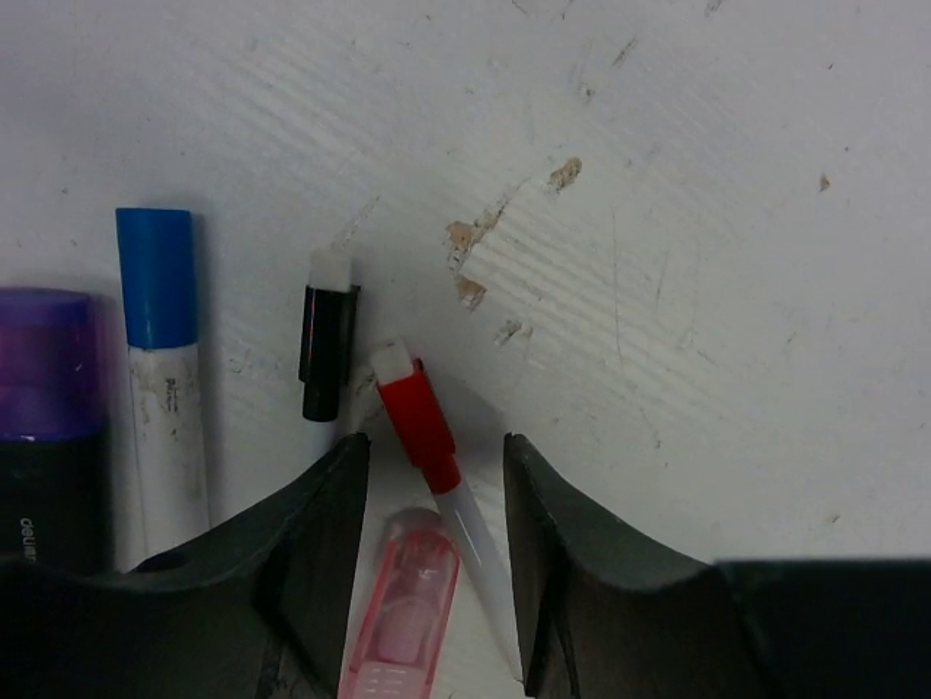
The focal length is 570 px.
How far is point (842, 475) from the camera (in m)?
0.171
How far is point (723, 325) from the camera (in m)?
0.155
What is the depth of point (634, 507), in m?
0.165
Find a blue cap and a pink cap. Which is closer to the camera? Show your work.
Blue cap: at (153, 236), depth ≈ 12.2 cm
Pink cap: at (393, 666), depth ≈ 15.5 cm
Depths: 12.2 < 15.5
Closer: blue cap
